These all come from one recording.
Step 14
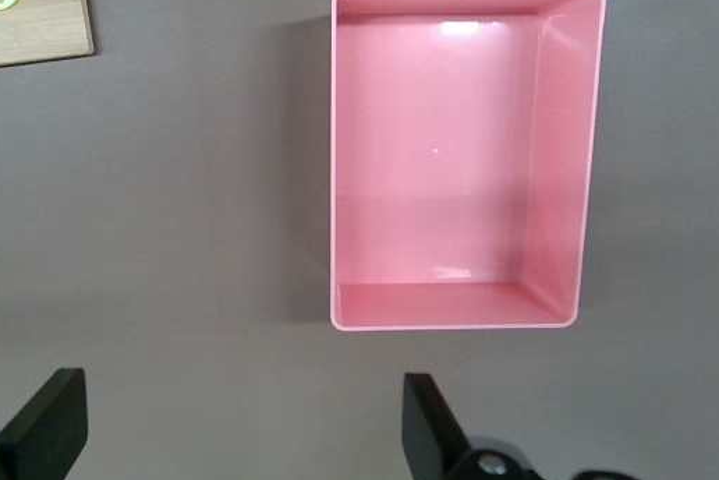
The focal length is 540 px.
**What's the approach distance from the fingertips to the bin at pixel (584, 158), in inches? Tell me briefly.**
About 13.3 in, forward only.

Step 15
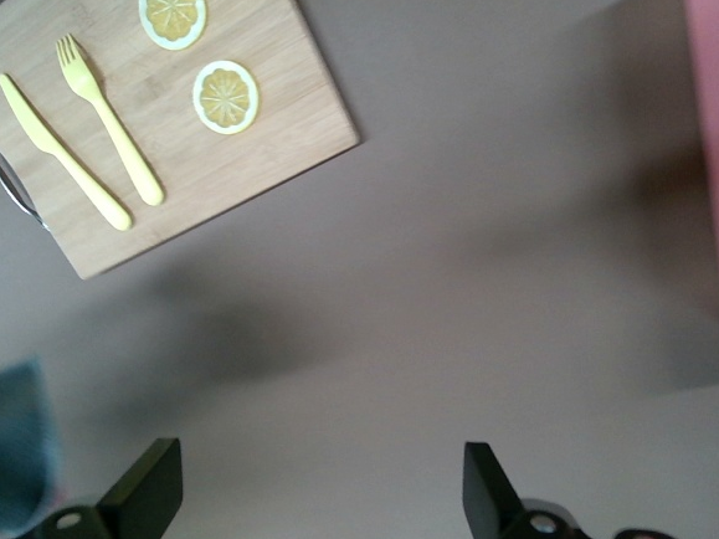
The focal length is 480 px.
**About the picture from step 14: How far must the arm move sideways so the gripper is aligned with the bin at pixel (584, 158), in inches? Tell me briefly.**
Roughly 11.5 in to the right.

